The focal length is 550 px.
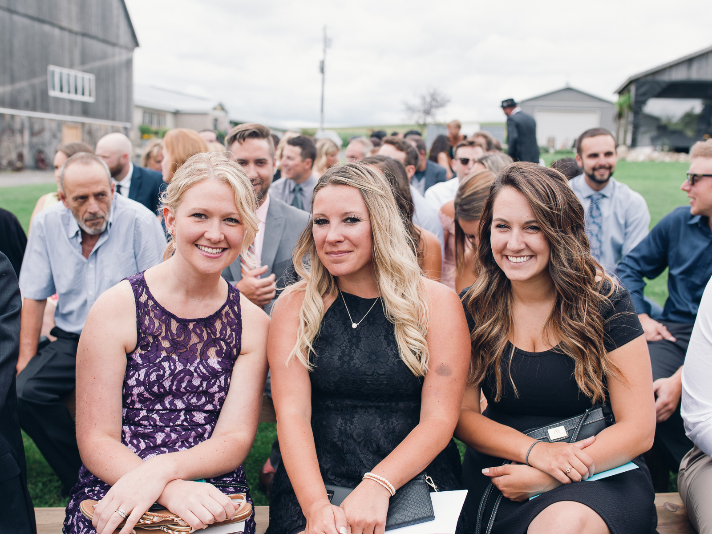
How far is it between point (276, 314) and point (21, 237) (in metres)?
2.99

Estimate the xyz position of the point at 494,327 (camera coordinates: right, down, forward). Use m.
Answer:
(0.59, 0.25, 2.36)

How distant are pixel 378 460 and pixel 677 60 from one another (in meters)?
40.5

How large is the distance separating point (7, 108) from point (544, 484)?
29.9 metres

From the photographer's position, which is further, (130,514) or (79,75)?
(79,75)

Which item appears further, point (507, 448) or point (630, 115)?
point (630, 115)

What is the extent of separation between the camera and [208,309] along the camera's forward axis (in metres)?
2.14

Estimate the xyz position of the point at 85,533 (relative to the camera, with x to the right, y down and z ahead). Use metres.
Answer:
(-0.92, 0.91, 1.85)

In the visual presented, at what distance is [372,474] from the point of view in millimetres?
1972

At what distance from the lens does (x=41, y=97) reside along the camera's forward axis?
26.8 meters

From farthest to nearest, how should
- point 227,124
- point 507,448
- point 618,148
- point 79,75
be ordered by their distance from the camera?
point 227,124 → point 618,148 → point 79,75 → point 507,448

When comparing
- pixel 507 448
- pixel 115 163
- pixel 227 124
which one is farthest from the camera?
pixel 227 124

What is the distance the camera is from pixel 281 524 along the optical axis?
2086 mm

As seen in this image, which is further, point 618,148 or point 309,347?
point 618,148

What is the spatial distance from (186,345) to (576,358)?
5.00 feet

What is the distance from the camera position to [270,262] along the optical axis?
3.60 metres

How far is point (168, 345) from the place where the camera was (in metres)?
2.06

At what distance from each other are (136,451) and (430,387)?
44.5 inches

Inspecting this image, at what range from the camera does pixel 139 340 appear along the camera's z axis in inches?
80.2

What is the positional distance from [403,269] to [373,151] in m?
7.13

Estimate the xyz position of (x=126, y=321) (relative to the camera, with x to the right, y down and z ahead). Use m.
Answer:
(-0.85, 0.20, 2.02)

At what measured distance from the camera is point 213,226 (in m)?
2.04

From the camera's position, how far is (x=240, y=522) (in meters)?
1.88
